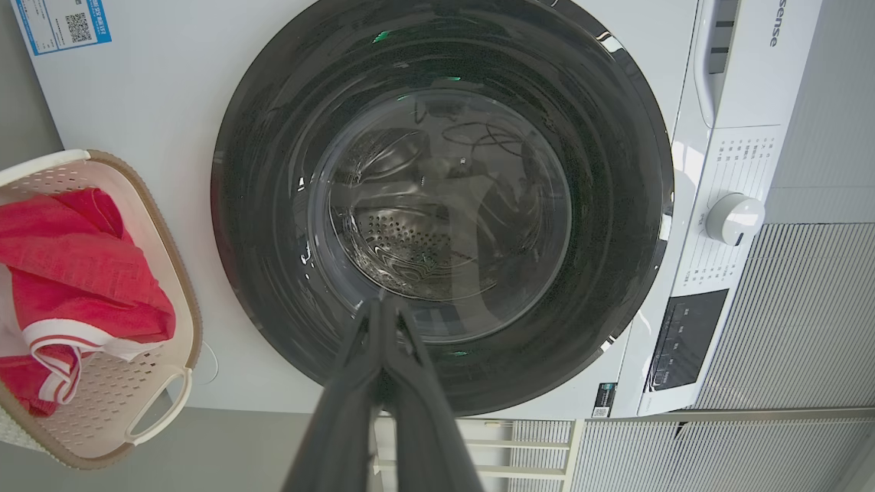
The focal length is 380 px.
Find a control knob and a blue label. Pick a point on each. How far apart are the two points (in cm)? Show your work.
Control knob: pixel (733, 219), depth ≈ 36.8 cm
Blue label: pixel (60, 11), depth ≈ 35.1 cm
Offset in the image plane ≈ 70.3 cm
Depth offset = 36.8 - 35.1 = 1.7 cm
Straight-line distance = sqrt(offset in the image plane^2 + depth offset^2) = sqrt(70.3^2 + 1.7^2) = 70.3 cm
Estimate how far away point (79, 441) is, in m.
0.346
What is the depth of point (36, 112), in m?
0.389
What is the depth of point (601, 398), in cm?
48.7
